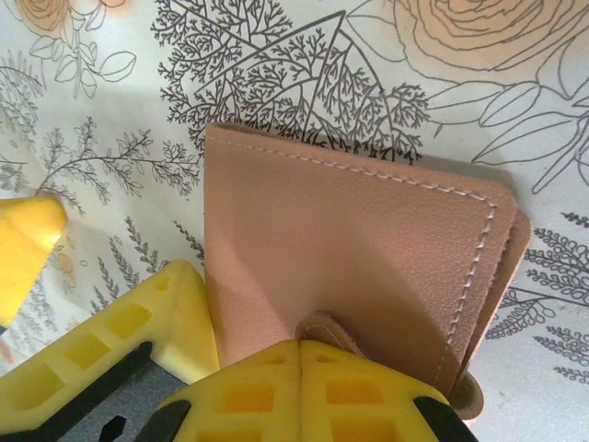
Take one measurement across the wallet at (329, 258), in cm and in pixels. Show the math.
True span ≈ 8.1 cm
Edges: (205, 242), (508, 283)
Span in pixels = √((508 − 205)² + (283 − 242)²) = 306 px
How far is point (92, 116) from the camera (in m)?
0.135
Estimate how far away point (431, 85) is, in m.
0.073
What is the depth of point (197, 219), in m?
0.122
